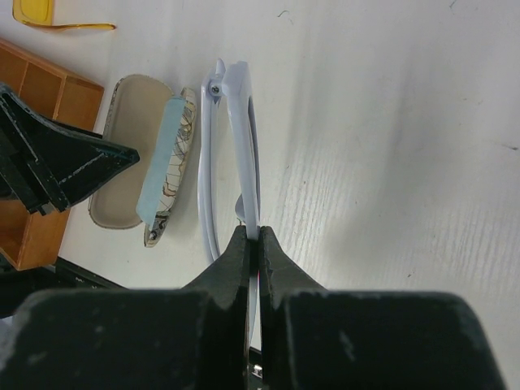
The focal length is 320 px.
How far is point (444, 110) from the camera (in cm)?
22.1
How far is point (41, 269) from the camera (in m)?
0.453
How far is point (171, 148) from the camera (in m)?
0.302
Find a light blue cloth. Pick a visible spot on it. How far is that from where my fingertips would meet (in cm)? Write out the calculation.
Where the fingertips would meet: pixel (256, 232), depth ~ 14.9 cm
Light blue cloth: pixel (149, 201), depth ~ 31.1 cm
Forward = object depth - fingertip depth = 31.1 - 14.9 = 16.2 cm
Right of the fingertips ~ -10.7 cm
Down from the fingertips ~ -1.2 cm
Distance = sqrt(forward**2 + right**2 + down**2) = sqrt(16.2**2 + (-10.7)**2 + (-1.2)**2) = 19.5 cm
